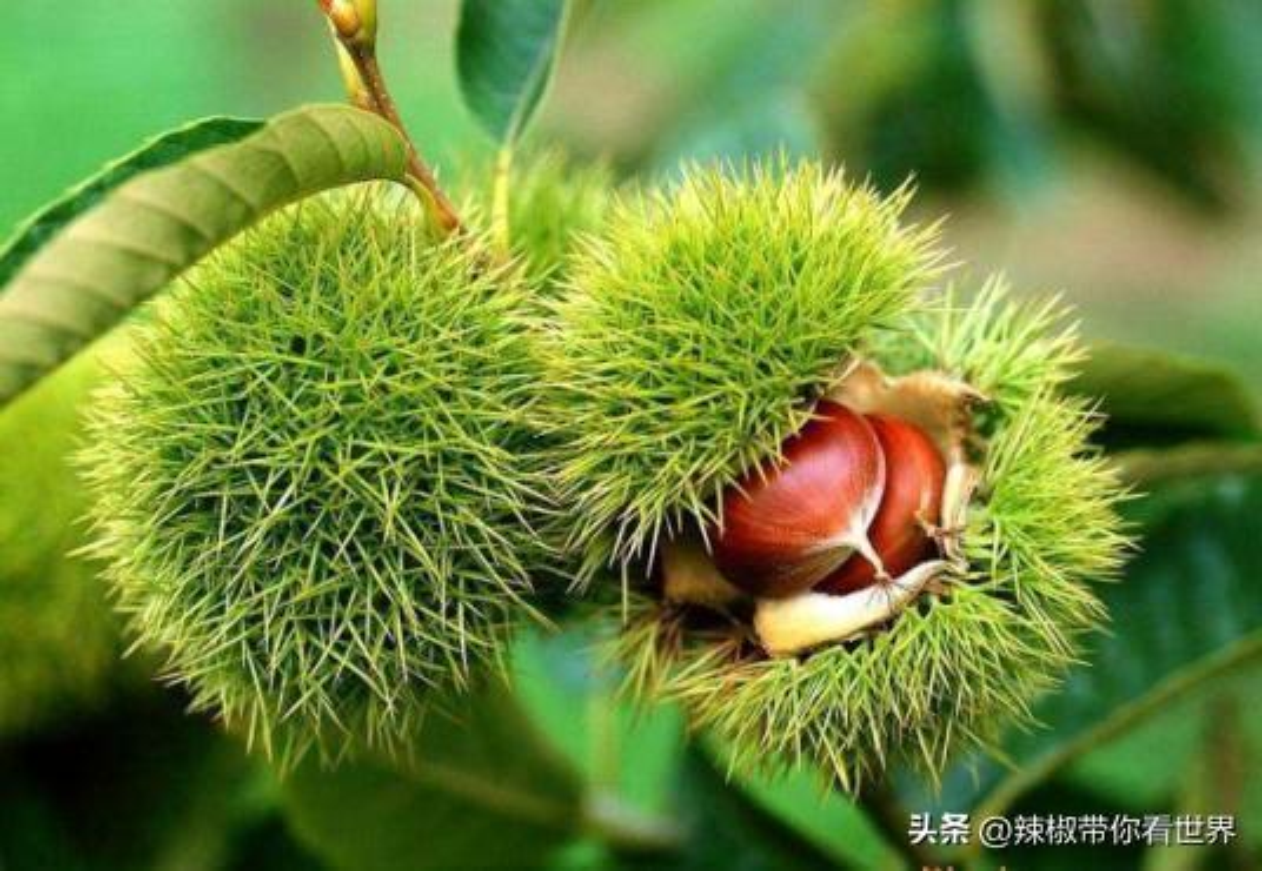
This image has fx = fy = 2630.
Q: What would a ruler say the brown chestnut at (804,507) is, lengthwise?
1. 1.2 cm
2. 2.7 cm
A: 2
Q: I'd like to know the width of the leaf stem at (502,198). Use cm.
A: 0.2 cm.
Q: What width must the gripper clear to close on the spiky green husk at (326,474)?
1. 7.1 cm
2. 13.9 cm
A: 1
